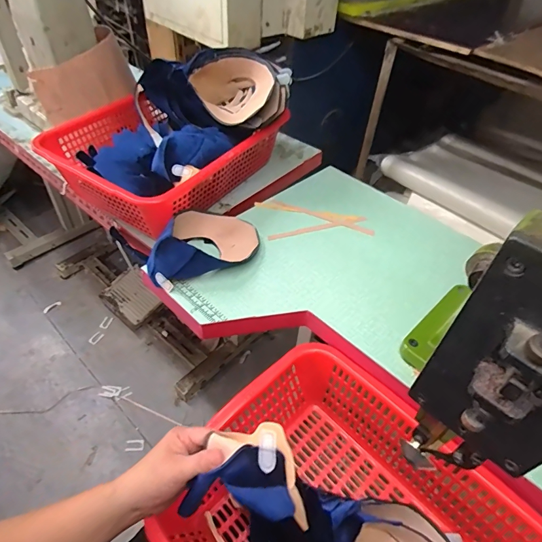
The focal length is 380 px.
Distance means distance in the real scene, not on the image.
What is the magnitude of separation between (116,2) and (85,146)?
70.88 inches

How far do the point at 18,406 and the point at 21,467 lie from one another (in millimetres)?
185

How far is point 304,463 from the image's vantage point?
1.954 feet

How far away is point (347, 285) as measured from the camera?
2.071 feet

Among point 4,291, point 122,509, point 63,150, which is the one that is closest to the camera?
point 122,509

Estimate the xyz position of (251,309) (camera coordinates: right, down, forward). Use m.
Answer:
(-0.031, 0.059, 0.587)

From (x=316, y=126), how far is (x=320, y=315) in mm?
1197

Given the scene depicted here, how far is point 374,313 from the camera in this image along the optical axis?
1.960ft

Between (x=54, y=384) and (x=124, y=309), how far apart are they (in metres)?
0.318

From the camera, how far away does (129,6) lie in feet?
6.888

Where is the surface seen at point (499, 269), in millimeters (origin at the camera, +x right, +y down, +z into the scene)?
(105, -1, 176)

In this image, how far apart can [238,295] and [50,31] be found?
575 millimetres

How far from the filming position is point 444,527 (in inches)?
20.33

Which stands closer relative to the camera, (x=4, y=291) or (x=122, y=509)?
(x=122, y=509)

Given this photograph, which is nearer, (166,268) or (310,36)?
(166,268)

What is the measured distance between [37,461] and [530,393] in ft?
4.293

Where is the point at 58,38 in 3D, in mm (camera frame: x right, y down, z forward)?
(-384, -419, 694)

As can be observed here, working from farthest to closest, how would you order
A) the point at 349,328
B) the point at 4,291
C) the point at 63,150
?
the point at 4,291 > the point at 63,150 > the point at 349,328

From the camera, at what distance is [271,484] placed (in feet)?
1.149

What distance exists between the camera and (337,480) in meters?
0.580

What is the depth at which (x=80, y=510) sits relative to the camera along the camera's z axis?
0.379 meters

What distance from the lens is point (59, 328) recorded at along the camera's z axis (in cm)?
139.2
